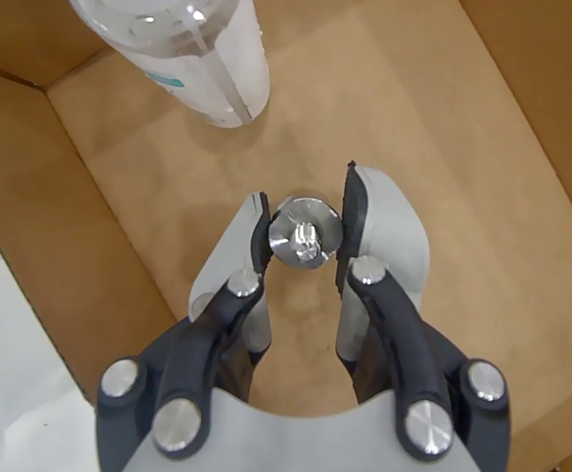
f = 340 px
How far does the point at (431, 108) lie from the point of view of this shot (centimeters)?

Somewhere near 15.3 cm.

Pick the nearer of the point at (398, 128) and the point at (256, 217).

I'd say the point at (256, 217).

Range to the point at (295, 64) (centimeters)?

I'd say 15.4 cm.

What is the distance between the camera and the point at (308, 365) (centimeters)?

About 17.3 cm from the camera.

Which is at a greater distance from the camera, the point at (343, 394) or the point at (402, 46)?

The point at (343, 394).

What distance is there between the point at (431, 108) and the point at (256, 217) (centimeters)?

The distance is about 10.6 cm.

